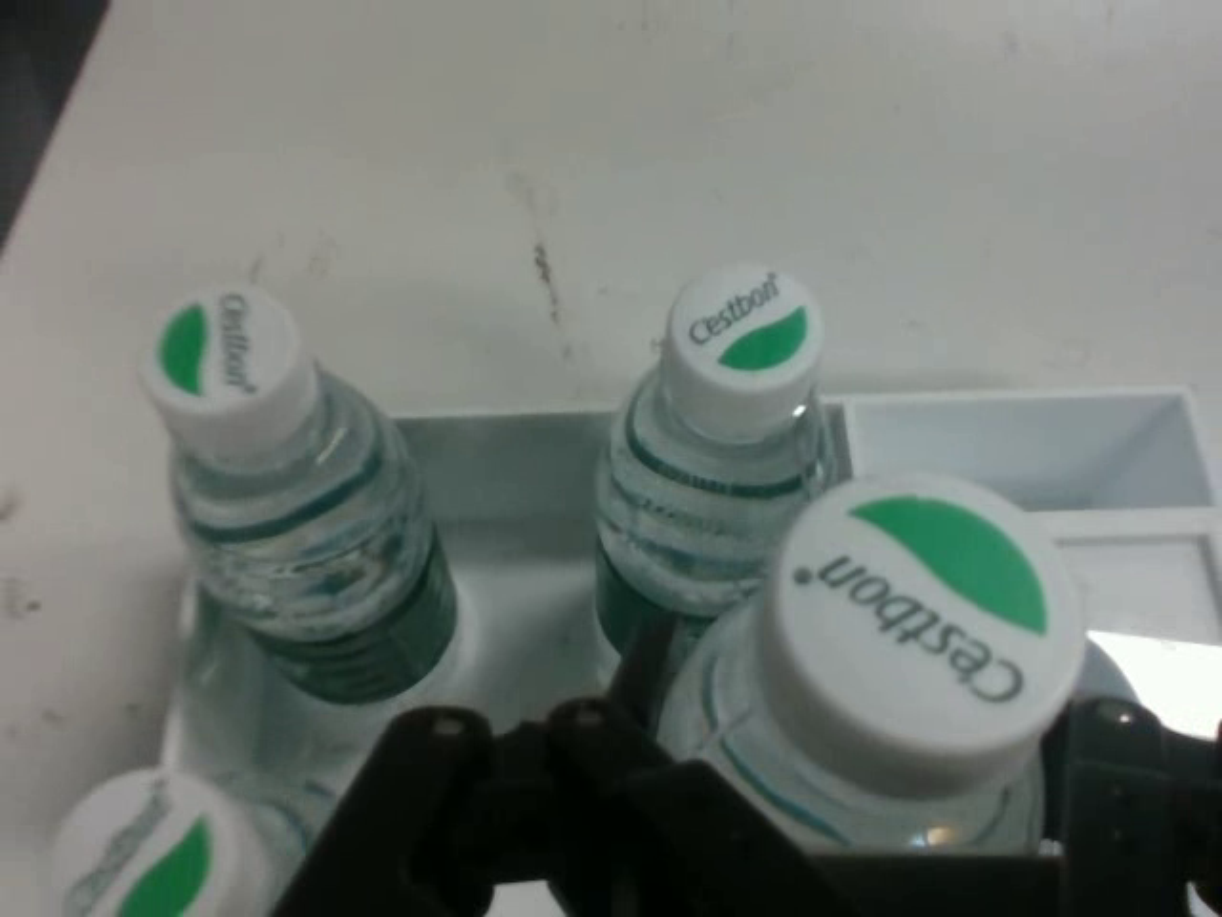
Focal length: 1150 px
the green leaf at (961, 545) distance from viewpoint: 13.4cm.
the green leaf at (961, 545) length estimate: 2.1cm.
